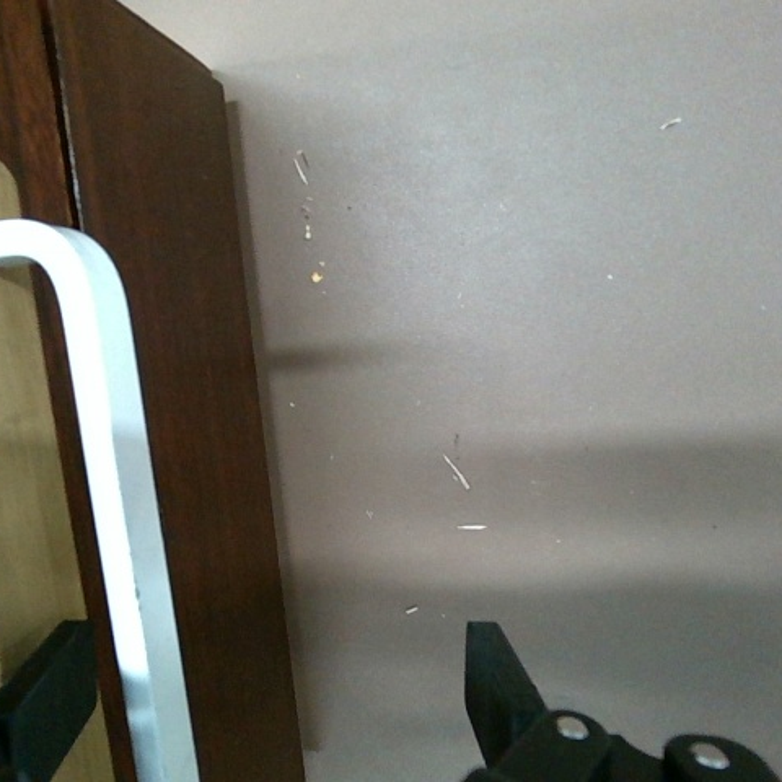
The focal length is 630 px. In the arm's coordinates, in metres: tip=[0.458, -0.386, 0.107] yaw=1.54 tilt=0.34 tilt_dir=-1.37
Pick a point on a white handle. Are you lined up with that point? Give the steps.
White handle: pixel (93, 305)
Spot straight below the gripper: (385, 499)
Offset right in the picture ≈ -0.022 m
Offset up in the picture ≈ 0.086 m
Picture right, in the arm's axes = (cos(yaw), sin(yaw)) = (cos(1.54), sin(1.54)) = (0.031, 1.000)
Picture up, in the arm's axes = (-sin(yaw), cos(yaw)) = (-1.000, 0.031)
Move = offset right · picture right + offset up · picture up = -0.022 · (0.031, 1.000) + 0.086 · (-1.000, 0.031) = (-0.087, -0.019) m
Target = tip + move = (0.458, -0.386) + (-0.087, -0.019) = (0.371, -0.405) m
Distance to move = √((-0.087)² + (-0.019)²) = 0.089 m
Lined up (within 0.02 m)? 0.089 ≥ 0.02, so no
